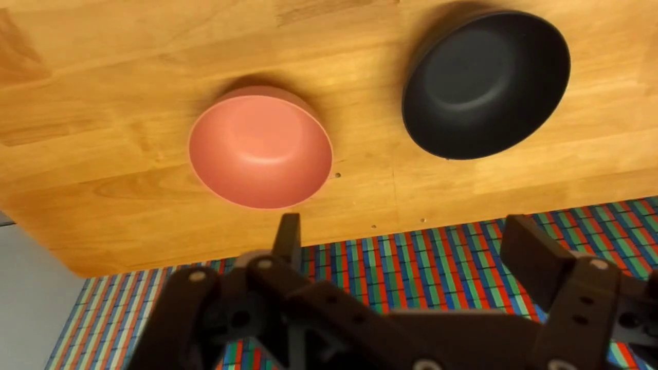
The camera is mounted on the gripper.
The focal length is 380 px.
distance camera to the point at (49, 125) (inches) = 19
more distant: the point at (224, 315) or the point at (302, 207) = point at (302, 207)
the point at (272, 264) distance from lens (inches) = 4
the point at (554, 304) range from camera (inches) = 4
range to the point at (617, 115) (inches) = 20
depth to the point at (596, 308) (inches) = 3
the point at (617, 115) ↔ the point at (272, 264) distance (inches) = 22
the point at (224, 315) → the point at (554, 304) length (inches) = 3
